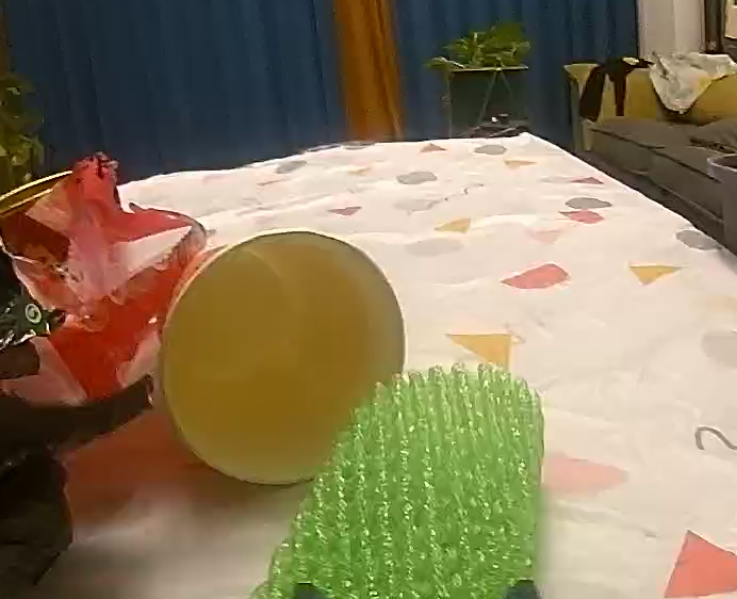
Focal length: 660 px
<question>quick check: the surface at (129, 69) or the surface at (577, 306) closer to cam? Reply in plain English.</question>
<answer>That's the surface at (577, 306).</answer>
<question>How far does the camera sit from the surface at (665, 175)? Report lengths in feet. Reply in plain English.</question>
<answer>About 6.3 feet from the camera.</answer>
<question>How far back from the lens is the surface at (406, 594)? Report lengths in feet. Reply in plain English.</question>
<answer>0.4 feet.</answer>
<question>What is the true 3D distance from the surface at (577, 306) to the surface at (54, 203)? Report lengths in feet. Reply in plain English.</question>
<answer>I'd say 0.7 feet.</answer>
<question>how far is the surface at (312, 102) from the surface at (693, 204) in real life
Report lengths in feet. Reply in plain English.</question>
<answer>6.7 feet or so.</answer>
